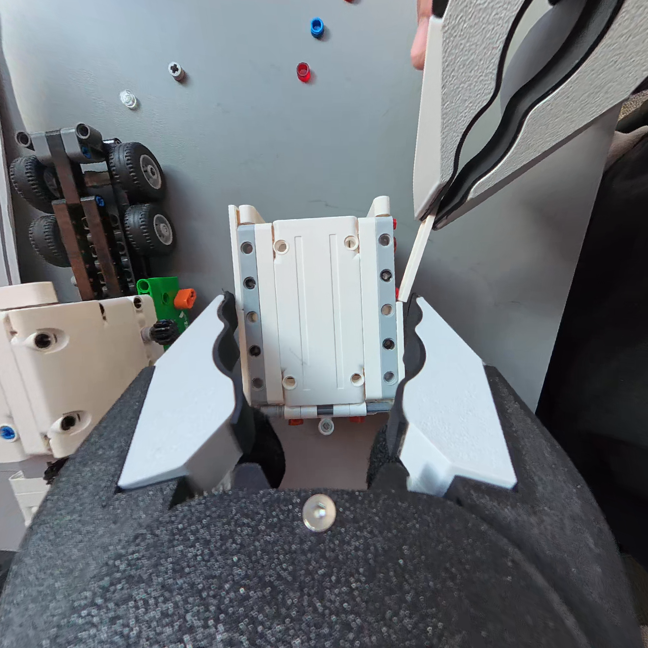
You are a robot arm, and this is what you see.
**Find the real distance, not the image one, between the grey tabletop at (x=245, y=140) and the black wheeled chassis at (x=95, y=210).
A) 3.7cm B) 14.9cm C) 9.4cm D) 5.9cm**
C)

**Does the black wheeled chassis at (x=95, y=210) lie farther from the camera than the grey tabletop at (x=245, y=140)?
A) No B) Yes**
A)

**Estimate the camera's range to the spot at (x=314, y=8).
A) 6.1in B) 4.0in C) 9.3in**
A)

